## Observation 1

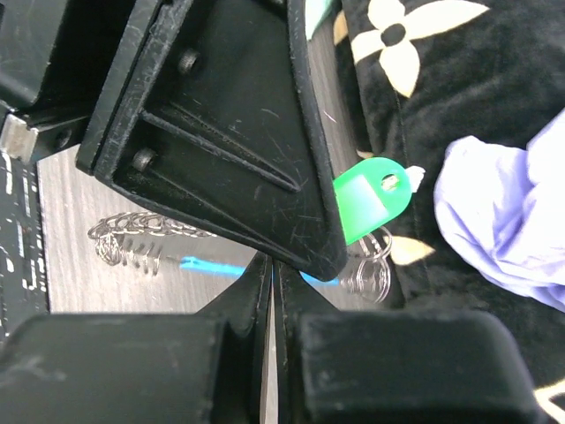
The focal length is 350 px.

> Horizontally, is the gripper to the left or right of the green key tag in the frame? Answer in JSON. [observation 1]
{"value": "left"}
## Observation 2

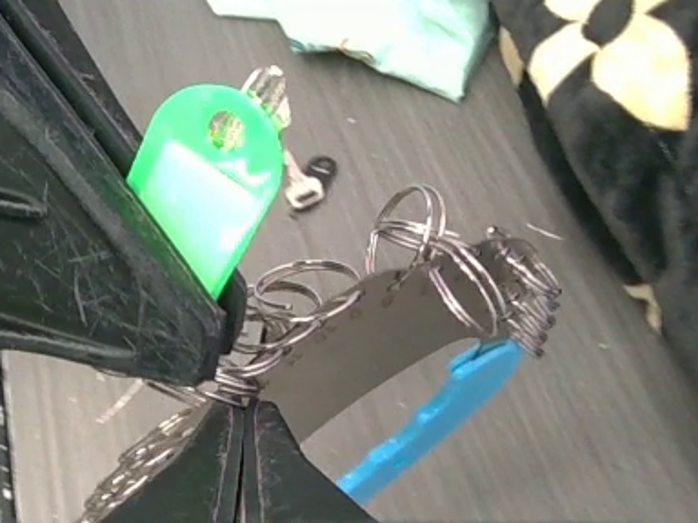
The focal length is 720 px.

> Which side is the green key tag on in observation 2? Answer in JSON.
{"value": "left"}
